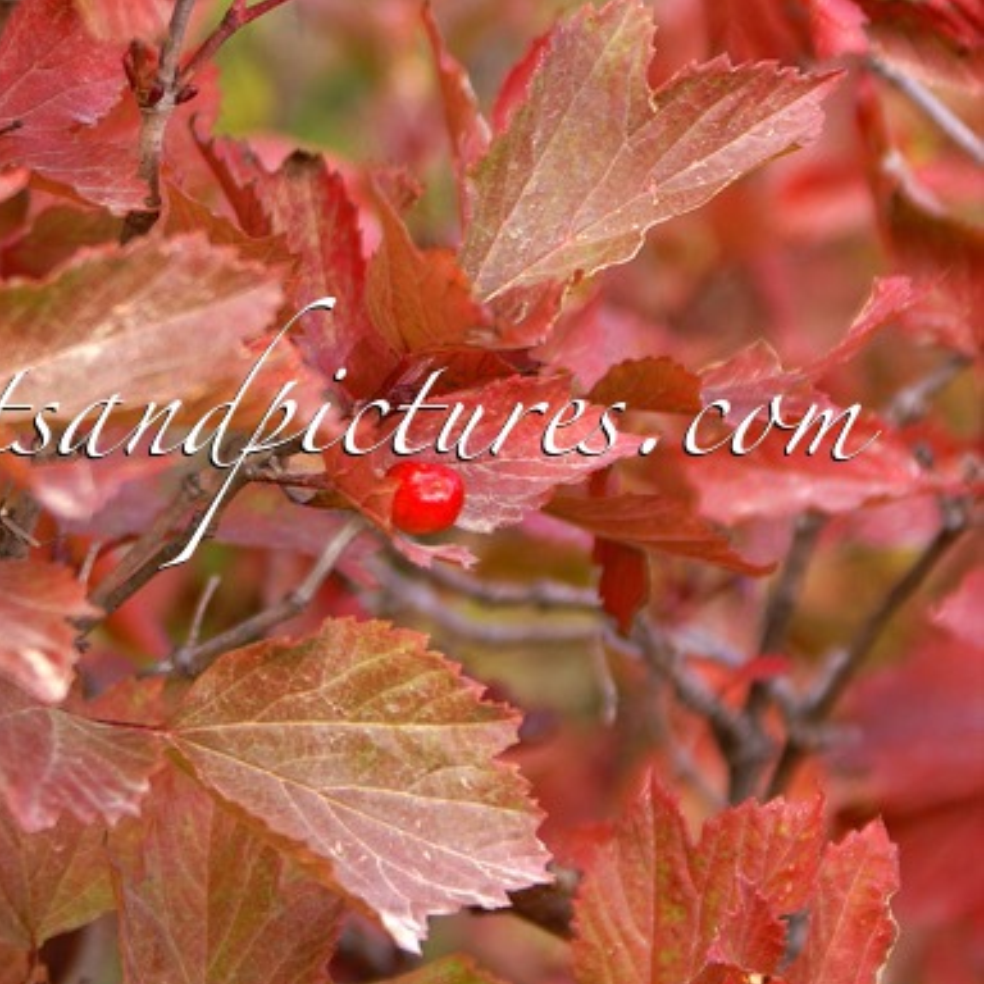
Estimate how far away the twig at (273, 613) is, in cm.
81.0
